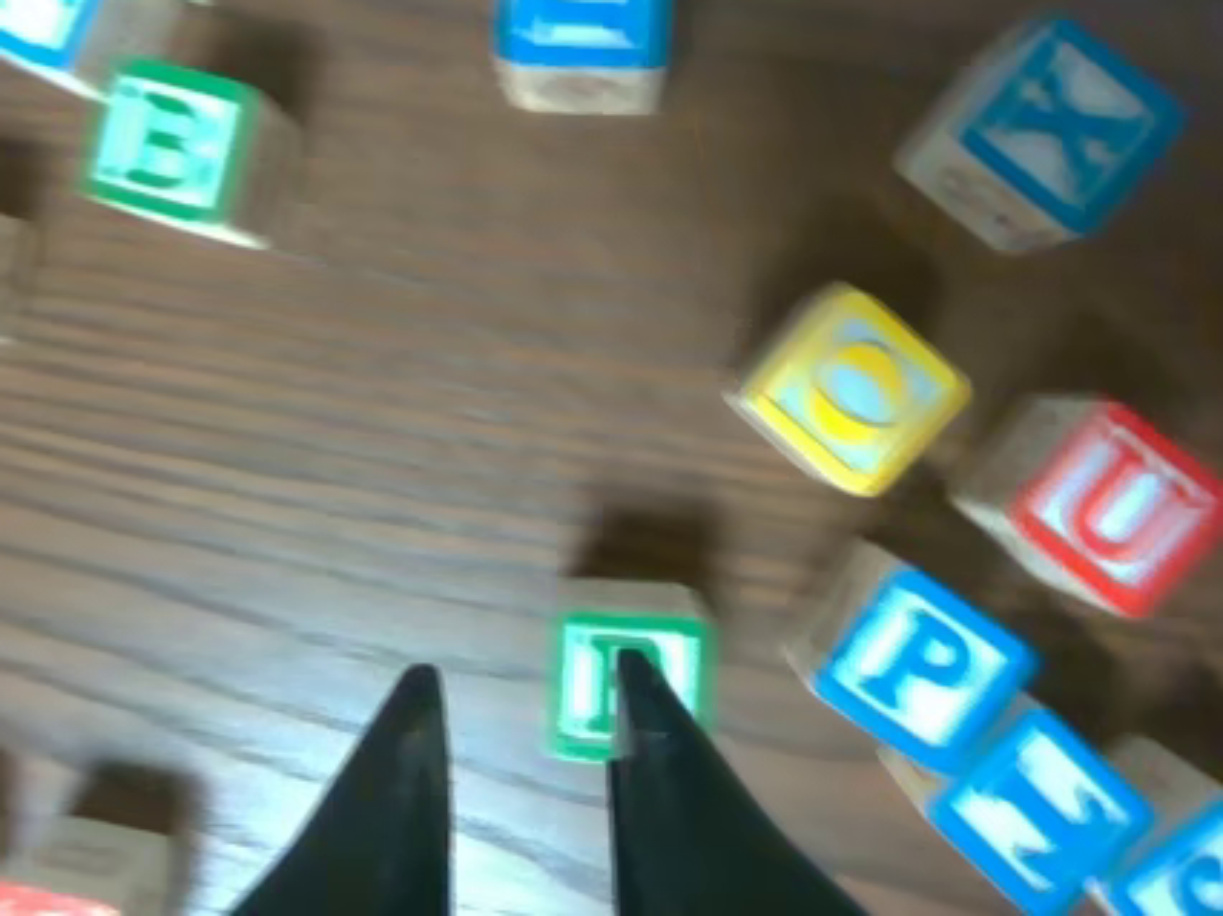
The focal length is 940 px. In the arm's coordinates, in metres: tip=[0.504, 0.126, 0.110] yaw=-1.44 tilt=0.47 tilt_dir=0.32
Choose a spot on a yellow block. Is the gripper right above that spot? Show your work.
Yellow block: pixel (851, 394)
Spot straight below the gripper: (552, 564)
Offset right in the picture ≈ 0.057 m
Offset up in the picture ≈ 0.038 m
Picture right, in the arm's axes = (cos(yaw), sin(yaw)) = (cos(-1.44), sin(-1.44)) = (0.130, -0.991)
Picture up, in the arm's axes = (-sin(yaw), cos(yaw)) = (0.991, 0.130)
Move = offset right × picture right + offset up × picture up = 0.057 × (0.130, -0.991) + 0.038 × (0.991, 0.130) = (0.045, -0.052) m
Goal = tip + move = (0.504, 0.126) + (0.045, -0.052) = (0.549, 0.074) m
Length of the move = √(0.045² + (-0.052)²) = 0.069 m
Lined up (within 0.02 m)? 0.069 ≥ 0.02, so no
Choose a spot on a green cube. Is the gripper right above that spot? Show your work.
Green cube: pixel (621, 615)
Spot straight below the gripper: (552, 564)
Offset right in the picture ≈ 0.014 m
Offset up in the picture ≈ -0.005 m
Picture right, in the arm's axes = (cos(yaw), sin(yaw)) = (cos(-1.44), sin(-1.44)) = (0.130, -0.991)
Picture up, in the arm's axes = (-sin(yaw), cos(yaw)) = (0.991, 0.130)
Move = offset right × picture right + offset up × picture up = 0.014 × (0.130, -0.991) + (-0.005) × (0.991, 0.130) = (-0.003, -0.015) m
Goal = tip + move = (0.504, 0.126) + (-0.003, -0.015) = (0.501, 0.111) m
Length of the move = √((-0.003)² + (-0.015)²) = 0.015 m
Lined up (within 0.02 m)? 0.015 < 0.02, so yes
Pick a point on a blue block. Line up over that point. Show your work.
Blue block: pixel (928, 667)
Spot straight below the gripper: (552, 564)
Offset right in the picture ≈ 0.072 m
Offset up in the picture ≈ -0.012 m
Picture right, in the arm's axes = (cos(yaw), sin(yaw)) = (cos(-1.44), sin(-1.44)) = (0.130, -0.991)
Picture up, in the arm's axes = (-sin(yaw), cos(yaw)) = (0.991, 0.130)
Move = offset right × picture right + offset up × picture up = 0.072 × (0.130, -0.991) + (-0.012) × (0.991, 0.130) = (-0.003, -0.073) m
Goal = tip + move = (0.504, 0.126) + (-0.003, -0.073) = (0.501, 0.053) m
Length of the move = √((-0.003)² + (-0.073)²) = 0.073 m
Already lined up (within 0.02 m)? 0.073 ≥ 0.02, so no
